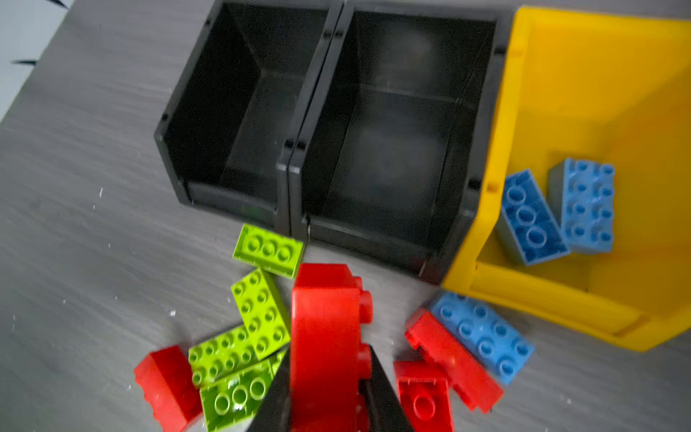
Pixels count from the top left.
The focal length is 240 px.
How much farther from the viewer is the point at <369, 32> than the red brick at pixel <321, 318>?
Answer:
128 millimeters
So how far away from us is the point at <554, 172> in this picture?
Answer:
197 millimeters
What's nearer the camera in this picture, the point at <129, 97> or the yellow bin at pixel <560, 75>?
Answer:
the yellow bin at pixel <560, 75>
